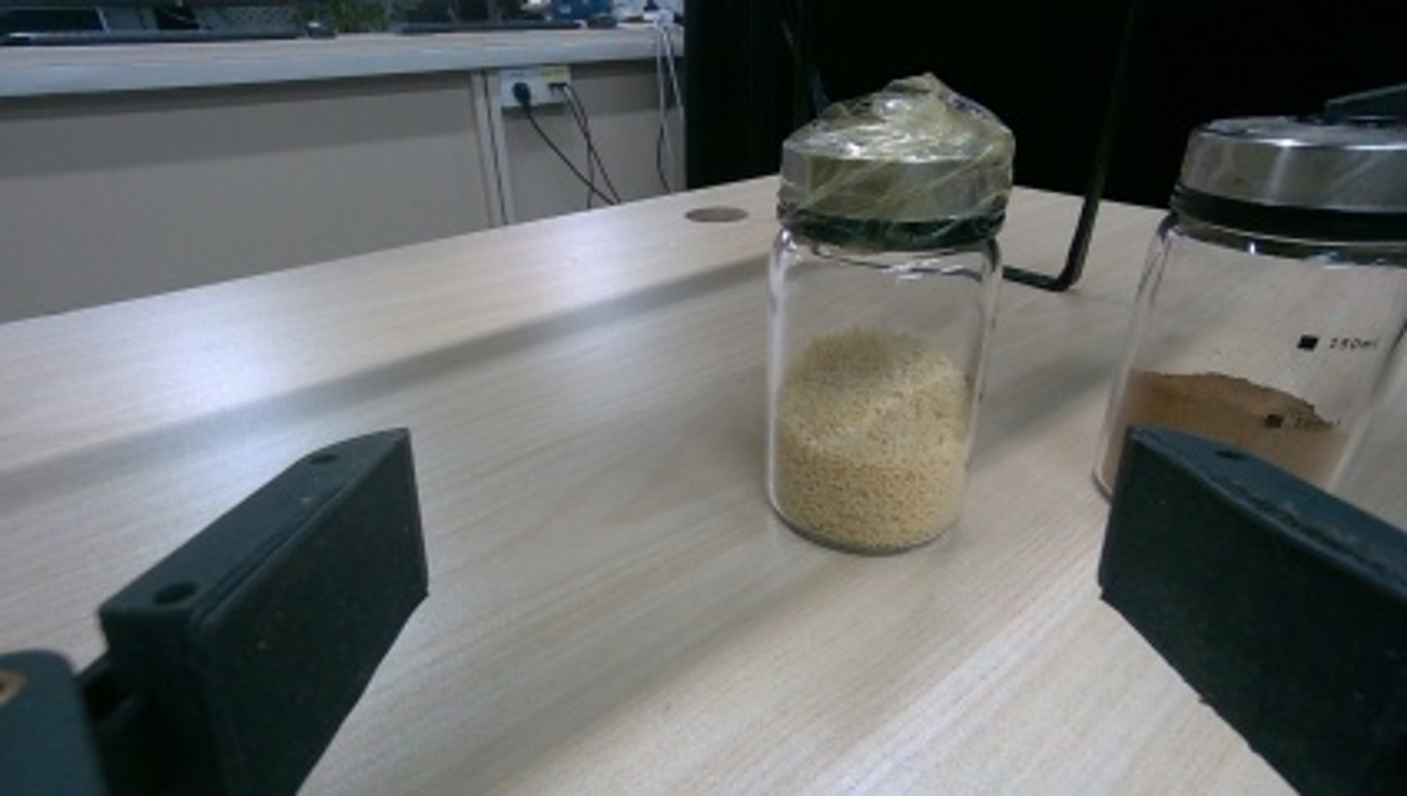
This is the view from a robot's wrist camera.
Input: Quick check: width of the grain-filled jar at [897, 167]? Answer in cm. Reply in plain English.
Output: To grasp the grain-filled jar at [897, 167], the gripper must open about 5.6 centimeters.
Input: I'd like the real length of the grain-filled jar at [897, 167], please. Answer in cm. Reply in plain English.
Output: A ruler laid along the grain-filled jar at [897, 167] would read about 12.2 centimeters.
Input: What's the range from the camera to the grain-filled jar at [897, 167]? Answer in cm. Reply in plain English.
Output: From the lens, the grain-filled jar at [897, 167] is about 15.5 centimeters away.
